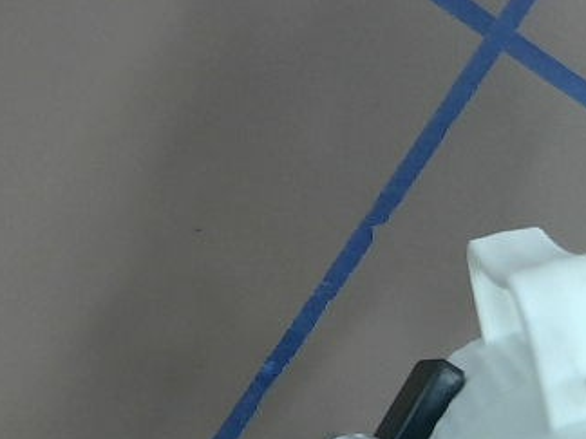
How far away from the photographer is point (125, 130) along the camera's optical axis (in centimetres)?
38.5

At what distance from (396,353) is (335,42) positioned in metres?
0.144

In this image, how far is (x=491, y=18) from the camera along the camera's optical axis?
1.219ft

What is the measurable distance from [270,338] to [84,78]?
0.143 meters

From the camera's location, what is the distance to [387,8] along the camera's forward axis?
14.71 inches

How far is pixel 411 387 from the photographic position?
0.685 feet

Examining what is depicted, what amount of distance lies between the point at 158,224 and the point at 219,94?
0.065 m

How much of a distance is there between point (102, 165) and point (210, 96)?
0.189ft

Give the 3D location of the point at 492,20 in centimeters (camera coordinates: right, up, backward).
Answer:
(8.8, 8.8, -37.1)

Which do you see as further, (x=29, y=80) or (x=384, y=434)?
(x=29, y=80)

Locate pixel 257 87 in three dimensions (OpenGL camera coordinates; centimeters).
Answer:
(-1.5, 5.8, -38.0)

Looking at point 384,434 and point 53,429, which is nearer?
point 384,434

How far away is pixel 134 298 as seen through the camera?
392 mm

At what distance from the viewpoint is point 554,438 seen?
0.534 ft

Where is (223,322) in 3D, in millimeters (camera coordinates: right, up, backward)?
(-32, -48, -390)

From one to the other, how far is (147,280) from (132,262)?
0.010m

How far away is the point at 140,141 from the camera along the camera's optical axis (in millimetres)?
385

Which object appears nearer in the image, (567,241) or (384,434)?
(384,434)

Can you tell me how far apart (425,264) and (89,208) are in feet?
0.506

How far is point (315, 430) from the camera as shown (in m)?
0.392

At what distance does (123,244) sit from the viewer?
390mm
